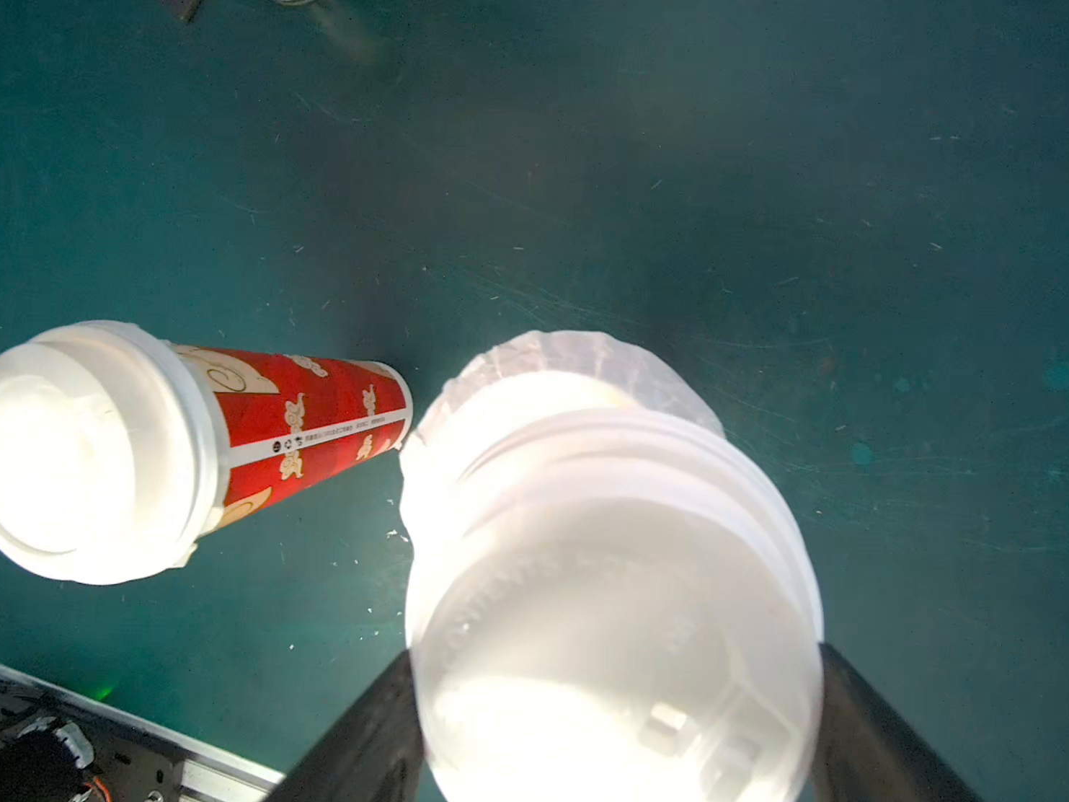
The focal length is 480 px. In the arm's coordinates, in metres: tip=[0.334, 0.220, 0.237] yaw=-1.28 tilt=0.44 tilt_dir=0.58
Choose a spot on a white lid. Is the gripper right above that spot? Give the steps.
White lid: pixel (87, 428)
Where the gripper would land: (606, 684)
Offset right in the picture: about -0.183 m
Offset up in the picture: about 0.040 m
Picture right, in the arm's axes = (cos(yaw), sin(yaw)) = (cos(-1.28), sin(-1.28)) = (0.287, -0.958)
Picture up, in the arm's axes = (-sin(yaw), cos(yaw)) = (0.958, 0.287)
Move = offset right * picture right + offset up * picture up = -0.183 * (0.287, -0.958) + 0.040 * (0.958, 0.287) = (-0.014, 0.187) m
New position = tip + move = (0.334, 0.220) + (-0.014, 0.187) = (0.320, 0.407) m
Distance to move = sqrt((-0.014)^2 + 0.187^2) = 0.188 m
Lined up (within 0.02 m)? 0.188 >= 0.02, so no
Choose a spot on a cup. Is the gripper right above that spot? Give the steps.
Cup: pixel (130, 440)
Where the gripper would land: (606, 684)
Offset right in the picture: about -0.164 m
Offset up in the picture: about 0.037 m
Picture right, in the arm's axes = (cos(yaw), sin(yaw)) = (cos(-1.28), sin(-1.28)) = (0.287, -0.958)
Picture up, in the arm's axes = (-sin(yaw), cos(yaw)) = (0.958, 0.287)
Move = offset right * picture right + offset up * picture up = -0.164 * (0.287, -0.958) + 0.037 * (0.958, 0.287) = (-0.012, 0.168) m
New position = tip + move = (0.334, 0.220) + (-0.012, 0.168) = (0.322, 0.388) m
Distance to move = sqrt((-0.012)^2 + 0.168^2) = 0.168 m
Lined up (within 0.02 m)? 0.168 >= 0.02, so no
